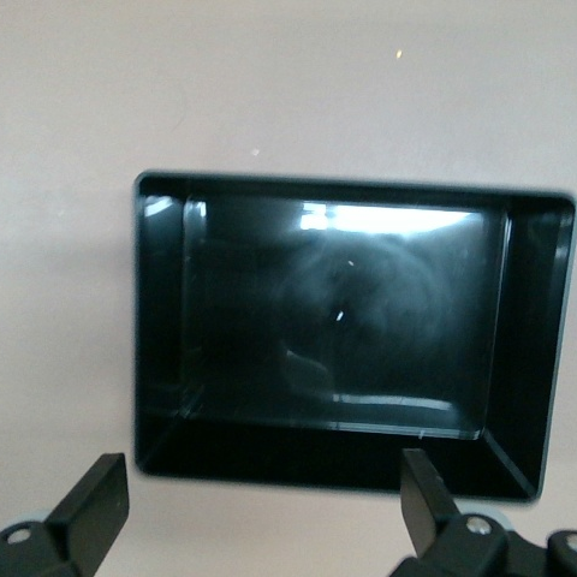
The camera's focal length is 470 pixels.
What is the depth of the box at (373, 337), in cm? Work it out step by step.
Physical size: about 33.0 cm
Edges: (136, 323), (559, 348)
Size in the image = sqrt((559 - 136)^2 + (348 - 323)^2) = 424 px
Distance = focal length * physical size / size in the image = 470 * 33.0 / 424 = 36.6 cm
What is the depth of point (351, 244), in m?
0.439
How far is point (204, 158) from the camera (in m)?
0.436
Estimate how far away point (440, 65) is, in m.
0.413
